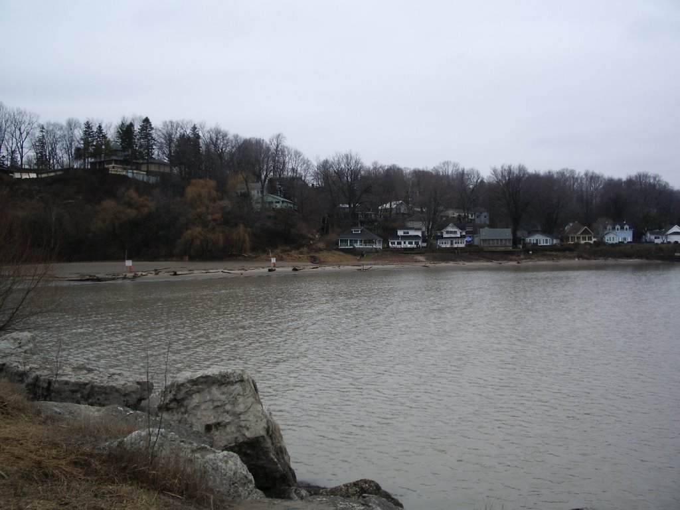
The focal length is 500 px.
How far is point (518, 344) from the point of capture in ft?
66.7

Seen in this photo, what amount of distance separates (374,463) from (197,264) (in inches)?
2411

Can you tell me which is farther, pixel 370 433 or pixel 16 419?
pixel 370 433

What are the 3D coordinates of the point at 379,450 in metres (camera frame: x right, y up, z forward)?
(0.81, -4.02, 10.24)

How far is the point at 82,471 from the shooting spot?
4.91m

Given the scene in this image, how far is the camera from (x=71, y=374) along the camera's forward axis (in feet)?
31.6

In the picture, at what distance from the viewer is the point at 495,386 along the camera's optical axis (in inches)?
568

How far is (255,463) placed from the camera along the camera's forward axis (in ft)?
24.2

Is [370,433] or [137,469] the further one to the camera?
[370,433]

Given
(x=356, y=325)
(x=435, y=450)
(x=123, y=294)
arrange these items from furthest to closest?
(x=123, y=294), (x=356, y=325), (x=435, y=450)

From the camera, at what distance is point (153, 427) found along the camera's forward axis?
22.8ft

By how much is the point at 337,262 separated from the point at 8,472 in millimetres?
71129

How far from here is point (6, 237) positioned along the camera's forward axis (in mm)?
15891

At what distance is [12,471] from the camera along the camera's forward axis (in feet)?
15.4

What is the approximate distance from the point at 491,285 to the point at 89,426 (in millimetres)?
43496

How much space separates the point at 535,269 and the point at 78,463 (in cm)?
7085

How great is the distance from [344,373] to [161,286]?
114 ft

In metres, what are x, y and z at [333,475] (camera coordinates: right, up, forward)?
(-0.12, -4.04, 9.11)

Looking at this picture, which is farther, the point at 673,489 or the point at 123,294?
the point at 123,294

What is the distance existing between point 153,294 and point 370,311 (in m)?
19.0

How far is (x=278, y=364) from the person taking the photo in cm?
1698

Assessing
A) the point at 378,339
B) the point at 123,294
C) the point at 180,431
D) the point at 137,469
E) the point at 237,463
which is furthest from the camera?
the point at 123,294

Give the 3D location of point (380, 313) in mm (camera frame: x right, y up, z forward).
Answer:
(2454, -3492, 29906)
